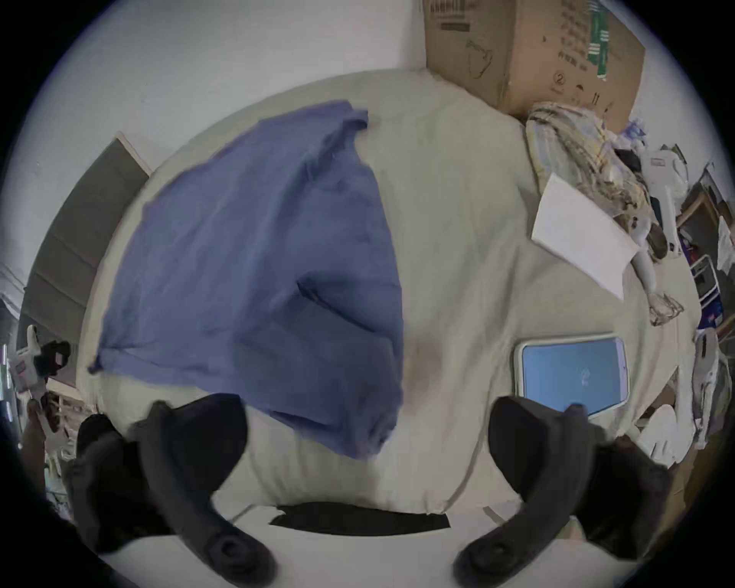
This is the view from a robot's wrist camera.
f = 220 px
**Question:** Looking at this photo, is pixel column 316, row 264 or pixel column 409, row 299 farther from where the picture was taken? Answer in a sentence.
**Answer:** That would be pixel column 316, row 264.

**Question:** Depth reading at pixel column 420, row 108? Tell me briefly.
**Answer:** 31.7 cm or so.

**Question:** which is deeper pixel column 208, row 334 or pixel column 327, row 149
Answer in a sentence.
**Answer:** Pixel column 327, row 149 is the farther one.

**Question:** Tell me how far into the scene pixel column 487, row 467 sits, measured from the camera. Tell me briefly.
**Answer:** Close to 11.2 cm.

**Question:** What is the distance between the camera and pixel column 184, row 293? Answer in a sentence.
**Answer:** Its depth is about 23.6 cm.

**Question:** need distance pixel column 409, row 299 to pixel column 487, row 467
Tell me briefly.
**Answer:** approx 15.1 cm

